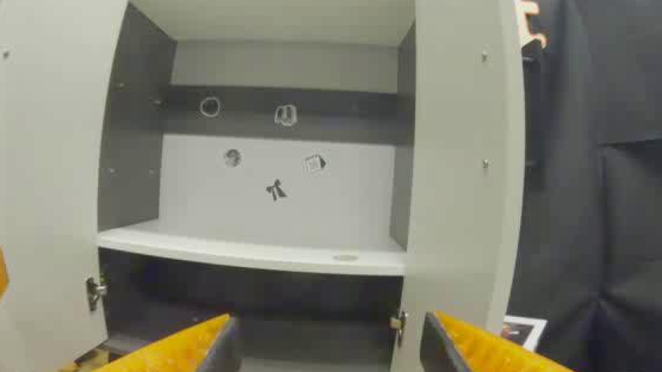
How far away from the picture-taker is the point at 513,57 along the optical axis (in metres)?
0.24

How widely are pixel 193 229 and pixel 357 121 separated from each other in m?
0.42

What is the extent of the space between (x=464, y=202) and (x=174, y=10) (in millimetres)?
605

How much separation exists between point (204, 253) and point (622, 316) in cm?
117.1

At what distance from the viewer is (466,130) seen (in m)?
0.32

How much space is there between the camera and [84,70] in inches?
16.68

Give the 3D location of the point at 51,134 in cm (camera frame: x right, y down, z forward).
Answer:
(-34.5, -6.8, 37.6)

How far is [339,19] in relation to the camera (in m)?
0.62

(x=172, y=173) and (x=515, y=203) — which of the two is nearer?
(x=515, y=203)

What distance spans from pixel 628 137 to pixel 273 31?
3.390ft

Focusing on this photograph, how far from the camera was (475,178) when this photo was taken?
0.29 meters

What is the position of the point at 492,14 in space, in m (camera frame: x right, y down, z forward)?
(0.129, -0.152, 0.255)

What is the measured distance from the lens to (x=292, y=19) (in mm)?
631

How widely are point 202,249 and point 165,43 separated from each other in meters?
0.49

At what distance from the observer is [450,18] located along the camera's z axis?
0.36 metres

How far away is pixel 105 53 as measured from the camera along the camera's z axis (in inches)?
18.34

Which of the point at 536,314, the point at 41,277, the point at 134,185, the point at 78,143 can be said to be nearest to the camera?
the point at 41,277

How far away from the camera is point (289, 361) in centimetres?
51.4

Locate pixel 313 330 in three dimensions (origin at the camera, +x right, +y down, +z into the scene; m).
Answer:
(-0.031, 0.294, 0.636)

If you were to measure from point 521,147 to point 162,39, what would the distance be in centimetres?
70.6

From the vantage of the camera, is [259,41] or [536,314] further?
[536,314]

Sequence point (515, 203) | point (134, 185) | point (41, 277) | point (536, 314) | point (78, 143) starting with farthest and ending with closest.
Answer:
1. point (536, 314)
2. point (134, 185)
3. point (78, 143)
4. point (41, 277)
5. point (515, 203)

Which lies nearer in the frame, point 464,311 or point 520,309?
point 464,311
